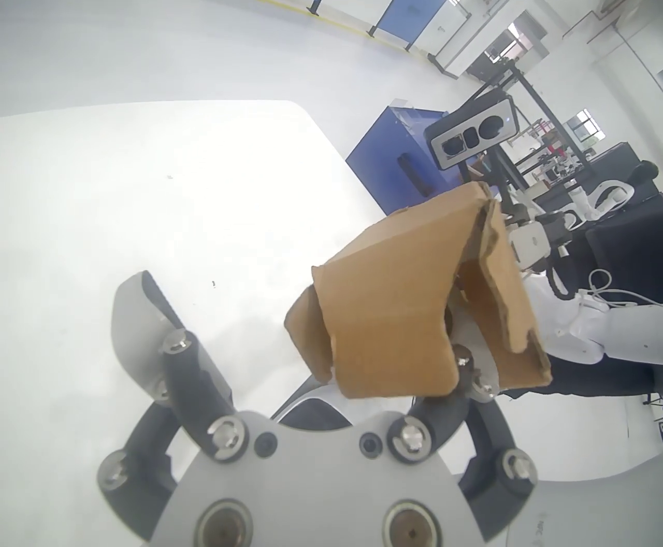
> distance from camera to pixel 543,191? (in centimeters) A rough figure will do. Just the number.
145
> I'm wondering how far pixel 580,210 is from pixel 121,429. (in centimeters) A rough figure will do. Just the number.
338
> How distant is pixel 319,156 from pixel 233,49? (in centimeters) A rough figure will do. Just the number.
198
> Which of these two is further from the camera: pixel 319,156, pixel 580,210?
pixel 580,210
> Calculate the distance from pixel 543,191 to pixel 297,107. (in centimeters) A rough figure will do. Just the number.
162
> For this image, determine the depth of pixel 121,429. (in centimeters) A rough figure will do. Just the number.
26
> How much distance separates the camera from pixel 297,107? (in centimeters) A rough figure will do. Just the number.
72
> How much extra depth does pixel 233,49 have over pixel 215,111? (in centimeters) A rough figure will do. Just the number.
131
